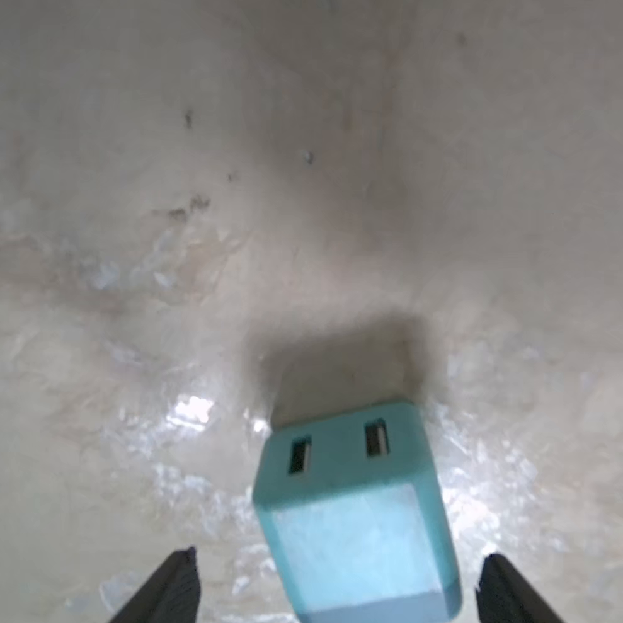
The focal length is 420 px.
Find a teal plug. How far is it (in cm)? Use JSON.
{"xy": [347, 494], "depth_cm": 8.7}
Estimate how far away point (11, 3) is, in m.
0.074
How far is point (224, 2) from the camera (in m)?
0.074
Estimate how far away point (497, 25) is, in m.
0.075
